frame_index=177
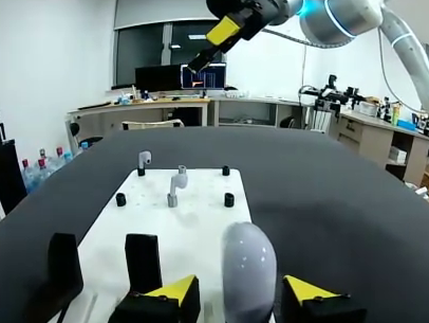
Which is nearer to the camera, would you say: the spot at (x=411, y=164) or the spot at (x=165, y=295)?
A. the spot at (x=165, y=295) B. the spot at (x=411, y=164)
A

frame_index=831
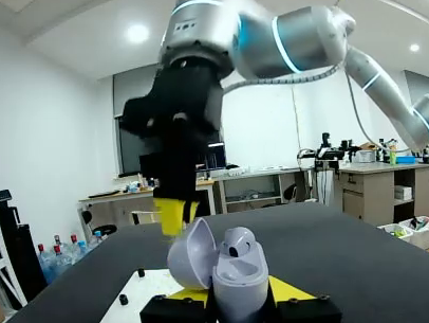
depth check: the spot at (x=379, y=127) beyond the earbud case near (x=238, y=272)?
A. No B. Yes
B

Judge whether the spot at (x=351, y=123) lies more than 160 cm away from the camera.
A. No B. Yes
B

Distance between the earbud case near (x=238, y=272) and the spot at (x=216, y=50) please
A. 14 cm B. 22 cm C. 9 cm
B

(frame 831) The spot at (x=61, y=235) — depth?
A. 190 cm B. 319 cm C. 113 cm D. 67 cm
A

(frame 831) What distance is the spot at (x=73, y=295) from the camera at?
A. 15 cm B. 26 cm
B

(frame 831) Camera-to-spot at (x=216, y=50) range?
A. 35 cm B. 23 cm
B

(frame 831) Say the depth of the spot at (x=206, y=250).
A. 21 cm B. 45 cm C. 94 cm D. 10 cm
D

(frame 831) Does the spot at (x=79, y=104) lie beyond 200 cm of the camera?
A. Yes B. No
A

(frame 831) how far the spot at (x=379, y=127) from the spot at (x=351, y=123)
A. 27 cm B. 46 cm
B

